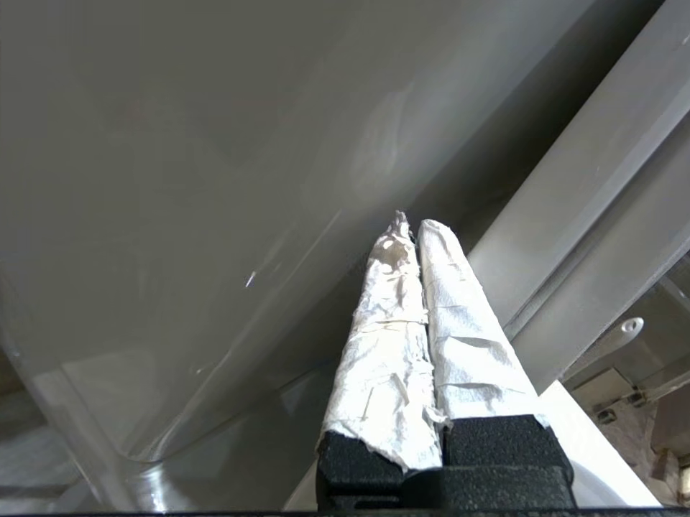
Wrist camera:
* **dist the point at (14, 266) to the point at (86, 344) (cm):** 6.4
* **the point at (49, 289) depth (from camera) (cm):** 22.3
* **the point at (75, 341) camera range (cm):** 21.9
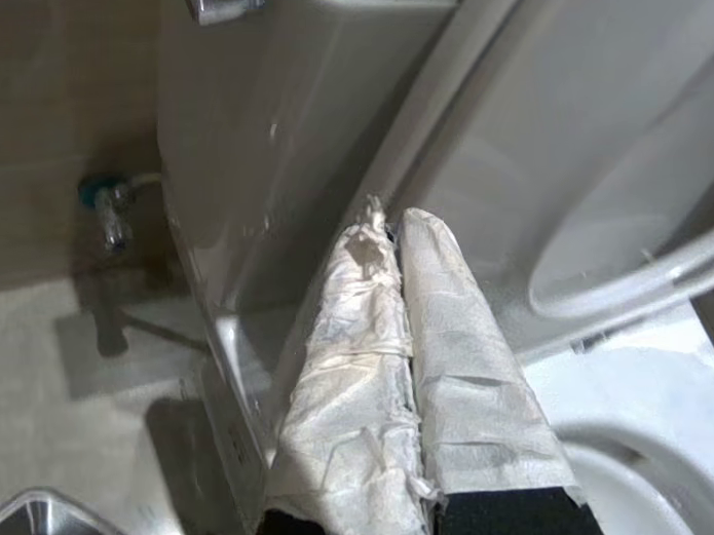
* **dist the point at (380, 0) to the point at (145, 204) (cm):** 62.0
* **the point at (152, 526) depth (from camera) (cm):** 78.0
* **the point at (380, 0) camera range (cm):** 22.5
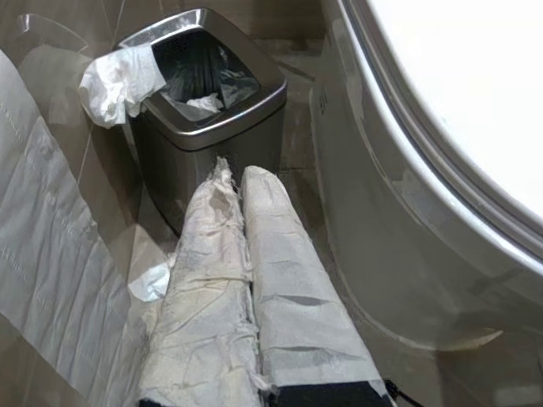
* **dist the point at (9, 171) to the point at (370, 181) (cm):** 44.7
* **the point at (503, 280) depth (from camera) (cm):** 41.7
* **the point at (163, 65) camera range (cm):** 74.6
